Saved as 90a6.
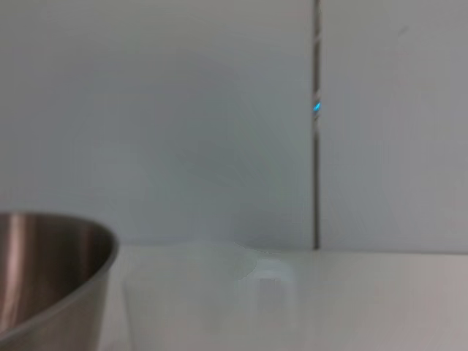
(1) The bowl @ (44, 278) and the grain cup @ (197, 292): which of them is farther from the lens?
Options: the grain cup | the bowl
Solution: the grain cup
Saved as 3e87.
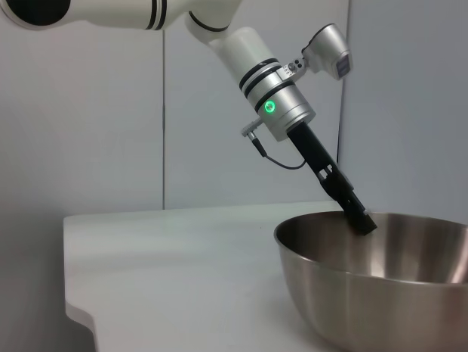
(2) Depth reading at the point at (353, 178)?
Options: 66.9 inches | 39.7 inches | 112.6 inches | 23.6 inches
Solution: 39.7 inches
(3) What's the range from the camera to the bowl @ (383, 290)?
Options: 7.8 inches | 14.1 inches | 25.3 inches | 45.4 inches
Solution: 14.1 inches
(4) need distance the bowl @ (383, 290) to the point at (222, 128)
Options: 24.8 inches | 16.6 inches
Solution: 24.8 inches
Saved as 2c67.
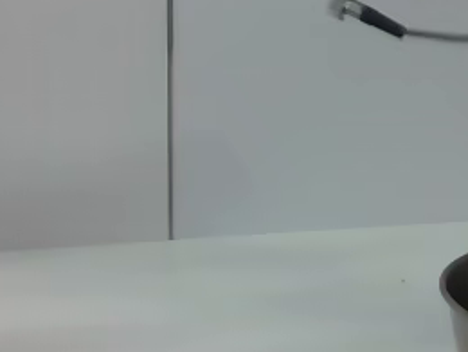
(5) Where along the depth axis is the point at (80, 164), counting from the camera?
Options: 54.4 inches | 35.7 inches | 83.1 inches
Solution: 35.7 inches
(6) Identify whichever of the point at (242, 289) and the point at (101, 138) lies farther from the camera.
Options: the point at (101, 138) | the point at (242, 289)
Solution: the point at (101, 138)
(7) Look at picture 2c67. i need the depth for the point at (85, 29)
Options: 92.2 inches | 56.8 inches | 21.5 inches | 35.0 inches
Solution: 35.0 inches
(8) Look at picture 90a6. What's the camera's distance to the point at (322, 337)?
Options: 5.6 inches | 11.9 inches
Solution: 11.9 inches
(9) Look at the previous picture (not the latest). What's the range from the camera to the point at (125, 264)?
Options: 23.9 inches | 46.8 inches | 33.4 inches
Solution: 23.9 inches
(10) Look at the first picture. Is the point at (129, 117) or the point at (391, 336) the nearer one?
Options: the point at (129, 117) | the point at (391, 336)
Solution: the point at (391, 336)
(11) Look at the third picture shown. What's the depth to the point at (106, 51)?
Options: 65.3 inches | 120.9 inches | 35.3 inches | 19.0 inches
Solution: 35.3 inches
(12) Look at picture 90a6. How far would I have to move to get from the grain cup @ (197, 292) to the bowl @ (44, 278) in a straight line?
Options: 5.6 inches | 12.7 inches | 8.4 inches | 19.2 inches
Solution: 5.6 inches
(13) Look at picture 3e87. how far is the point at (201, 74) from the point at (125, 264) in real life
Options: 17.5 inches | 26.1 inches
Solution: 17.5 inches
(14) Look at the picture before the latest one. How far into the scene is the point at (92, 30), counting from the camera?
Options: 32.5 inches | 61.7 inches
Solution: 32.5 inches
